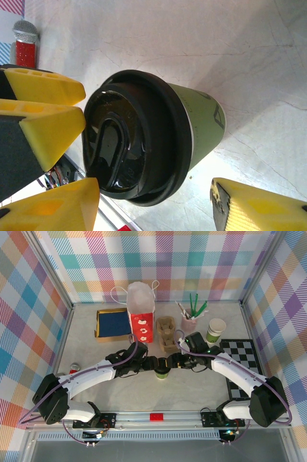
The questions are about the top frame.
(1) Operator question: is the cup at (201, 120) to the gripper's left in this view?
Solution: Nope.
(2) If I want the jaws centered on the cup at (201, 120) vertically in the wrist view, how far up or down do I go in mm? Just the number. Count up as positive.
Solution: +13
(3) How much further along its pointing direction must the tool tip go to reach the level of the cup at (201, 120) in mm? Just the number.
Solution: 48
